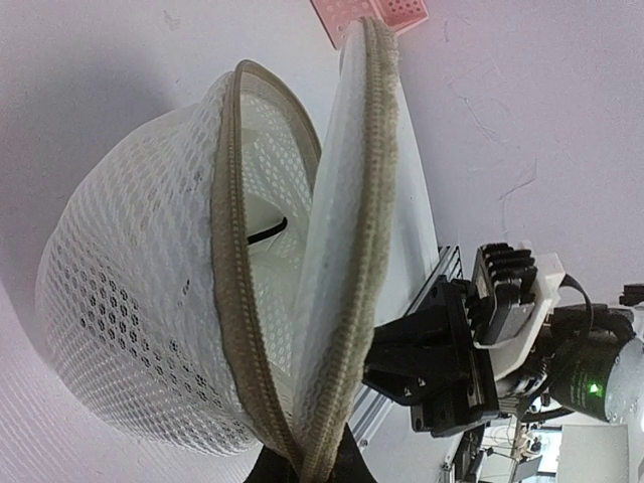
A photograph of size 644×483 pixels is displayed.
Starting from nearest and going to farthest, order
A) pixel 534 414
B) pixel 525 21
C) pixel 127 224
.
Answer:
1. pixel 127 224
2. pixel 534 414
3. pixel 525 21

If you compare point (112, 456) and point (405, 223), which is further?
point (405, 223)

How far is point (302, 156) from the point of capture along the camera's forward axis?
164mm

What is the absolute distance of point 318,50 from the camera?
0.39 meters

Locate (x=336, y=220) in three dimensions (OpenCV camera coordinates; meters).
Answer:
(0.005, -0.003, 0.069)

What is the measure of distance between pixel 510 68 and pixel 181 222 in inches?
26.09

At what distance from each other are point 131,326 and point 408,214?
52.8 centimetres

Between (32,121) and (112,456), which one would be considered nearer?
(32,121)

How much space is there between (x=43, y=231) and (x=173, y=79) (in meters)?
0.15

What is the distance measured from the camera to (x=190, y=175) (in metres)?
0.09

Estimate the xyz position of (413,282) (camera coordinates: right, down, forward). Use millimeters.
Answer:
(171, 79, 572)

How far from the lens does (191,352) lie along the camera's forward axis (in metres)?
0.08

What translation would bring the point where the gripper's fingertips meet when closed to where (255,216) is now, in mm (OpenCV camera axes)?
(-29, -62, 80)

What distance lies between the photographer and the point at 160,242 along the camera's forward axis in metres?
0.09

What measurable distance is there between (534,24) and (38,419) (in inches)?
32.21

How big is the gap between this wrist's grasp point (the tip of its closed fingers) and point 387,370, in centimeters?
11.3

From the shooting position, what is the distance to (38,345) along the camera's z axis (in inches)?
5.92

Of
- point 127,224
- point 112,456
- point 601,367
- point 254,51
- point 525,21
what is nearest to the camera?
point 127,224

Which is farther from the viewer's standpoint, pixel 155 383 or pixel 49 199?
pixel 49 199

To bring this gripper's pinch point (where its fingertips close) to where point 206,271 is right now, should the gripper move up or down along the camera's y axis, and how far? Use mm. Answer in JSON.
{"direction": "up", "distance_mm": 44}

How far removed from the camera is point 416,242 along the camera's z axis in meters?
0.59

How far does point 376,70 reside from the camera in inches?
2.69

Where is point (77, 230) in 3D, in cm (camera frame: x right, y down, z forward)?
(-8.4, -0.2, 10.3)

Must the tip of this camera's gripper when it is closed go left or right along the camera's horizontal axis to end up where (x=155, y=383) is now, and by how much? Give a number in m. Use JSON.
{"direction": "left", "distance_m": 0.049}

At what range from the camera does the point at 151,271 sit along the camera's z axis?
0.09 m

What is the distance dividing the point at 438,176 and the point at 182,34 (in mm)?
571

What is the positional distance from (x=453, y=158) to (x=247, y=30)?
1.615ft
